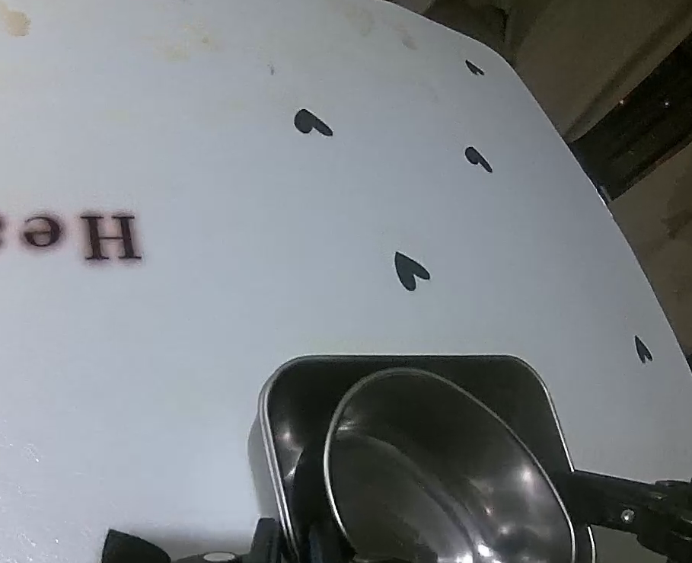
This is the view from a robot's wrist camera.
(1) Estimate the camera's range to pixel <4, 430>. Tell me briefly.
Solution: Pixel <4, 430> sits 6.2 inches from the camera.
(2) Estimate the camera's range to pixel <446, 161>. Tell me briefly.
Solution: Pixel <446, 161> sits 16.3 inches from the camera.
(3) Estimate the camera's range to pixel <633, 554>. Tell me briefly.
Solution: Pixel <633, 554> sits 11.7 inches from the camera.
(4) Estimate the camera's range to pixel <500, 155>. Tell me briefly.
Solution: Pixel <500, 155> sits 18.9 inches from the camera.
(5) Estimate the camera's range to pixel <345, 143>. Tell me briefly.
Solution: Pixel <345, 143> sits 14.0 inches from the camera.
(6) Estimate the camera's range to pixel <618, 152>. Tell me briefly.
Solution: Pixel <618, 152> sits 95.0 inches from the camera.
